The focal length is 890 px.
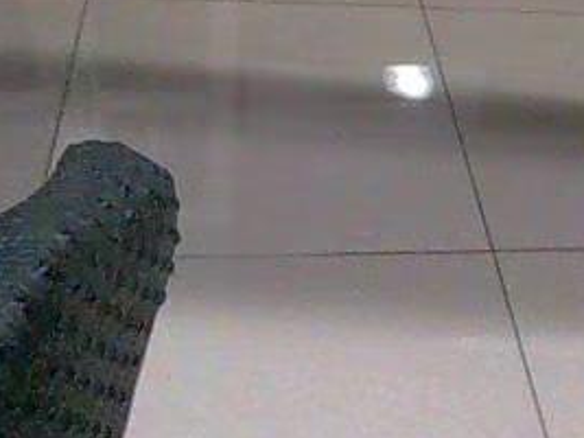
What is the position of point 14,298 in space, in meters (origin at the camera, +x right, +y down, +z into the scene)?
(-0.021, 0.006, 0.071)

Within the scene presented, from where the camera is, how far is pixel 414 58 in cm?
132.5

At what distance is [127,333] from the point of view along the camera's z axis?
9.2cm

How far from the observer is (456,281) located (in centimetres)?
104.5

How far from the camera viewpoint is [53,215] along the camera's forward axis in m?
0.082

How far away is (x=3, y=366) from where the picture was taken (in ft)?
0.220

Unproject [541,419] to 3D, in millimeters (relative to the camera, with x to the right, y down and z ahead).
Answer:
(262, 210, 928)

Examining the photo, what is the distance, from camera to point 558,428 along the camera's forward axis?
3.027 feet

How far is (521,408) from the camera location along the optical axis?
0.937 meters

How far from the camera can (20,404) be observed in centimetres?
7.0

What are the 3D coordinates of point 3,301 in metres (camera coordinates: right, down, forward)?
(-0.021, 0.006, 0.071)

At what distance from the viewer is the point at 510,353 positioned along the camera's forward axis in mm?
980
